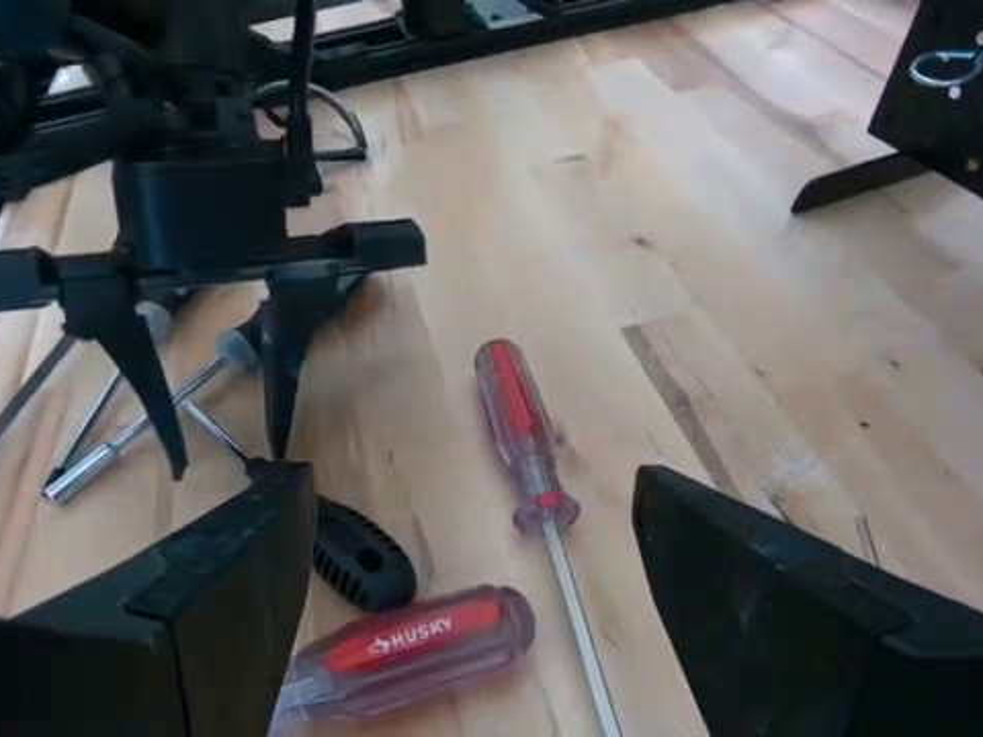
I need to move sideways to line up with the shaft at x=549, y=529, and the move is 4.0 centimeters right.
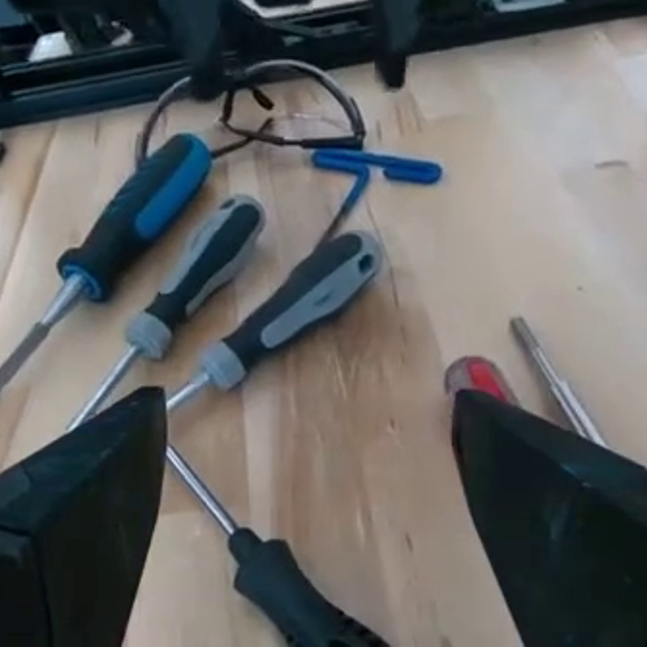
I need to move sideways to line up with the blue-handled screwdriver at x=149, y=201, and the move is 6.7 centimeters left.
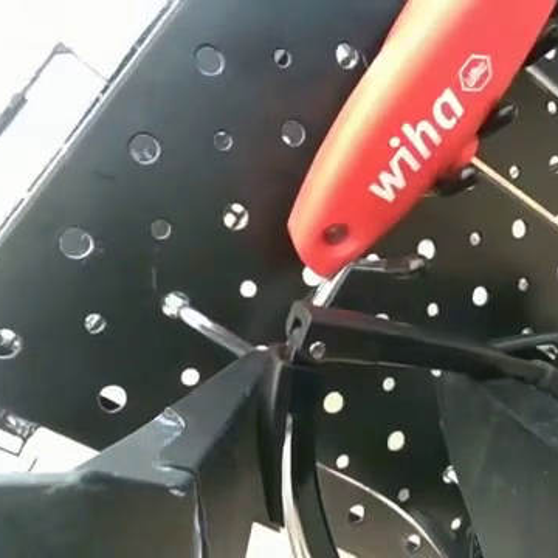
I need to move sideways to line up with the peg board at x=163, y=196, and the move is 4.8 centimeters left.
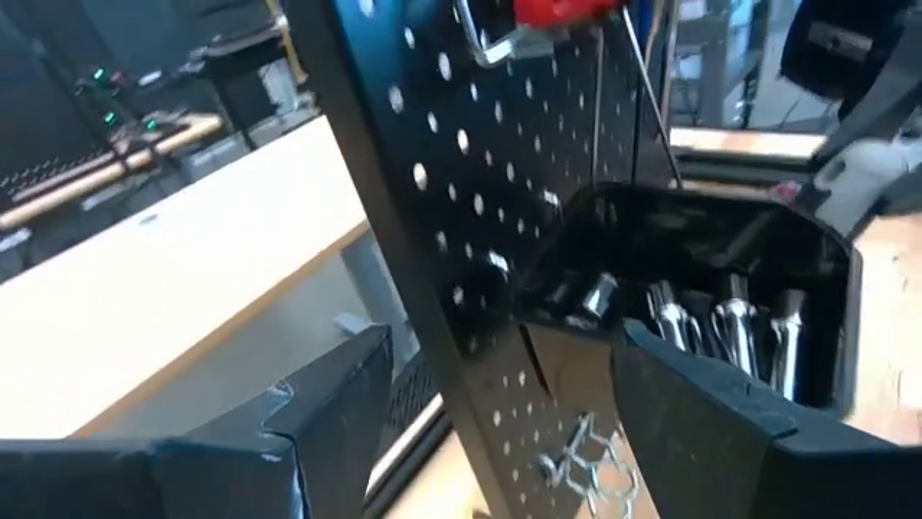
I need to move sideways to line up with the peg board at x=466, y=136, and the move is 1.0 centimeters left.
